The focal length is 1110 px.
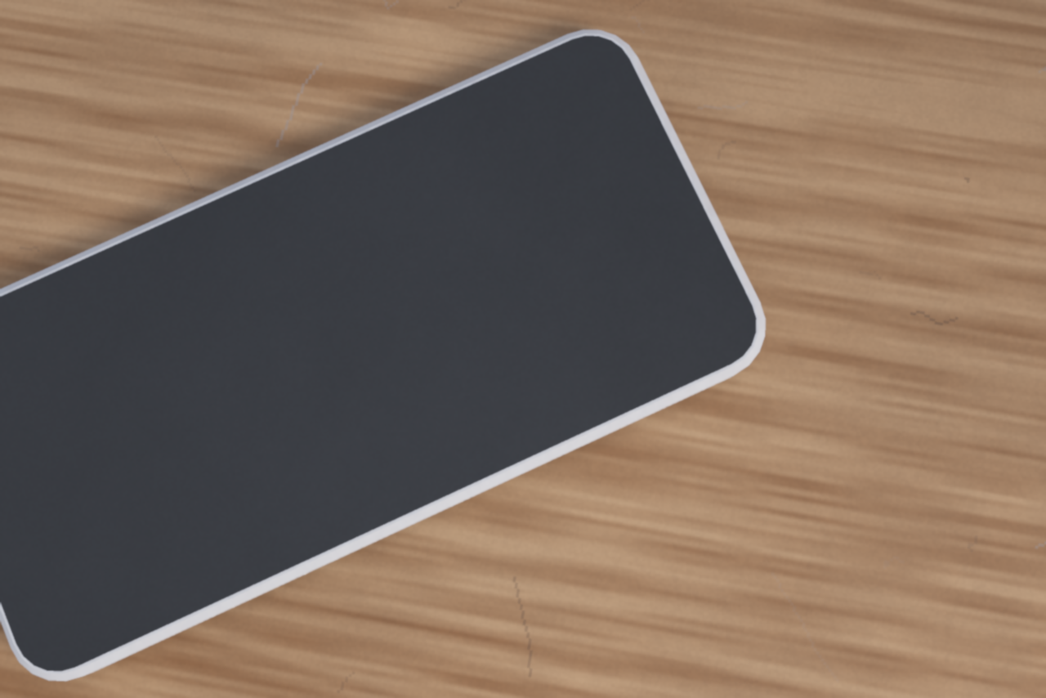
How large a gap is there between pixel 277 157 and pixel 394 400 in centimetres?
5.8

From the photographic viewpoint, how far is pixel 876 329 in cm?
22.0

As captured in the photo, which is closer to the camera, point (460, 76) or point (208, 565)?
point (208, 565)

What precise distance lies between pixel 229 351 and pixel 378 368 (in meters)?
0.029

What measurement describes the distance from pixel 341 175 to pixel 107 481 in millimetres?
74

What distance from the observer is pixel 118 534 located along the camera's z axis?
0.210 meters

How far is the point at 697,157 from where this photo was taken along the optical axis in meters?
0.225

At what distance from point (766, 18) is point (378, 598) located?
0.464ft

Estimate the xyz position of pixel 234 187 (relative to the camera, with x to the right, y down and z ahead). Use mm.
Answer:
(-57, -32, 219)

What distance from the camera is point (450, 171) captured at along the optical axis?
8.58 inches

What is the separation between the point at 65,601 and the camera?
0.209 meters

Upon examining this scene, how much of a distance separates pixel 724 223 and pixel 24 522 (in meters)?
0.148

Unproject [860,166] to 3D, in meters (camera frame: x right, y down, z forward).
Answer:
(0.068, -0.037, 0.224)

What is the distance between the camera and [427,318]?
8.43 inches

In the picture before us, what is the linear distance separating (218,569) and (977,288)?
0.517 ft

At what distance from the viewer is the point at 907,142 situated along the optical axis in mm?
225

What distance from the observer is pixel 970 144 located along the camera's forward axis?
22.4 centimetres

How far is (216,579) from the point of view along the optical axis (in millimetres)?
208

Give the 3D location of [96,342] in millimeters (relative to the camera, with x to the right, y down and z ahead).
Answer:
(-83, -1, 215)
